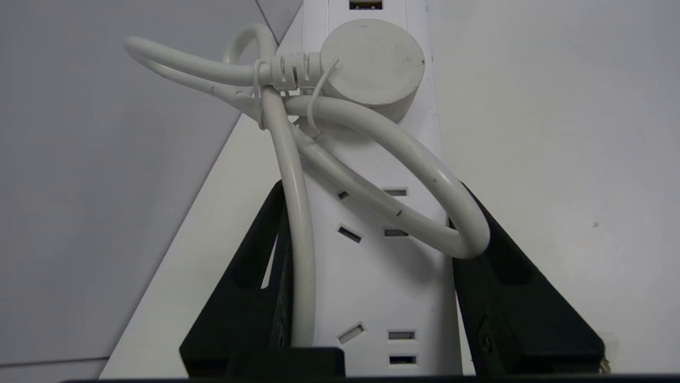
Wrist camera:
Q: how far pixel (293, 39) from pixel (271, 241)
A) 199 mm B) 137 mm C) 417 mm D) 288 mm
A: C
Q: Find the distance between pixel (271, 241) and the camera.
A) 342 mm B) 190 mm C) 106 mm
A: C
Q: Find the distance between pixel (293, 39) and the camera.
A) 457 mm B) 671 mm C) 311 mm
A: A
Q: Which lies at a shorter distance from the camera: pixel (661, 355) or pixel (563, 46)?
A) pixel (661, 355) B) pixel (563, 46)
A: A
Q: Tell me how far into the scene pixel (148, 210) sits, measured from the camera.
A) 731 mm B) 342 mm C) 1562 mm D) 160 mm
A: B
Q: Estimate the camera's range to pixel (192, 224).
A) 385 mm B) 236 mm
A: A
